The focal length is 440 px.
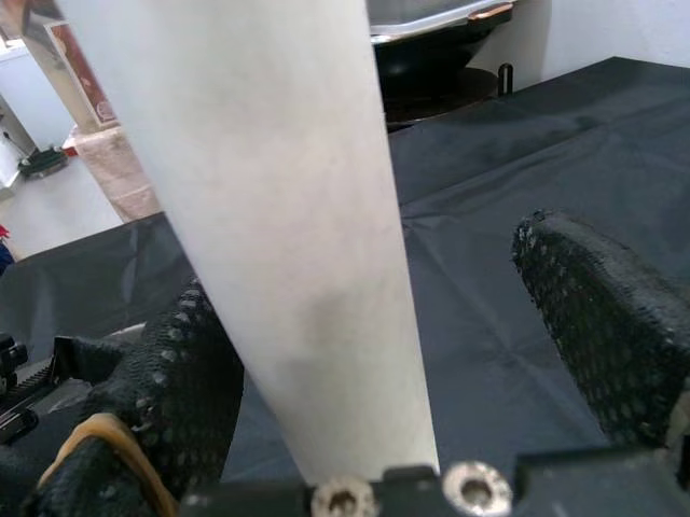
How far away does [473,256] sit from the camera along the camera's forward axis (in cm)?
38.1

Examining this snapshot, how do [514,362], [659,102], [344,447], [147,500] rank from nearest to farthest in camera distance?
1. [147,500]
2. [344,447]
3. [514,362]
4. [659,102]

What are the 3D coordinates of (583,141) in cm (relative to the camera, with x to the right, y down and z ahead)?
(30.9, -14.5, 56.1)

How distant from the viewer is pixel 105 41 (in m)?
0.053

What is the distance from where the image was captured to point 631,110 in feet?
1.903

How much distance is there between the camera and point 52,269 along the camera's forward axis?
407 mm

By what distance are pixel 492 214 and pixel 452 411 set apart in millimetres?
233

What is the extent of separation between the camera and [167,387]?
6.3 centimetres

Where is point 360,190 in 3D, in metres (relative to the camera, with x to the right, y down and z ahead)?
(0.002, -0.009, 0.063)

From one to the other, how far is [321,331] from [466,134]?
595mm

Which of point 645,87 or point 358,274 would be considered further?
point 645,87

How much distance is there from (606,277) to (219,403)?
6.7 cm

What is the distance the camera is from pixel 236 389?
3.16 inches

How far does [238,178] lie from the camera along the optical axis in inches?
2.26

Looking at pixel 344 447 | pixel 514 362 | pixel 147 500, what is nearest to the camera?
pixel 147 500

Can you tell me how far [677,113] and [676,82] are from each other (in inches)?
3.39

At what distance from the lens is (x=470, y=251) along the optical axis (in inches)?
15.25

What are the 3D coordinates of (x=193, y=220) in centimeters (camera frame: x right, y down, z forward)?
(-2.1, -0.5, 6.1)

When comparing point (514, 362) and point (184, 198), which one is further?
point (514, 362)

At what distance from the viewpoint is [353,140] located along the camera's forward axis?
0.201 ft

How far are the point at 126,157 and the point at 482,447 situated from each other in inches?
28.07
